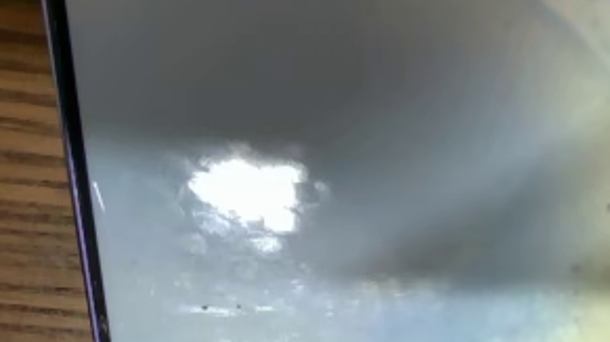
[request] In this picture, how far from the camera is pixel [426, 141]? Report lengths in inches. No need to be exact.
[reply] roughly 3 in
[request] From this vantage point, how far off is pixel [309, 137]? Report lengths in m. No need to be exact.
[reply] roughly 0.07 m
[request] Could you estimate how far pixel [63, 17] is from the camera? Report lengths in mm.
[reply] roughly 68 mm
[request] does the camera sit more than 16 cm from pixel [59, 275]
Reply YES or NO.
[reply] NO
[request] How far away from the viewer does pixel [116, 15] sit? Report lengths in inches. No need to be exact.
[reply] roughly 3 in
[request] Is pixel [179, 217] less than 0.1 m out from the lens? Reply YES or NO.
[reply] YES
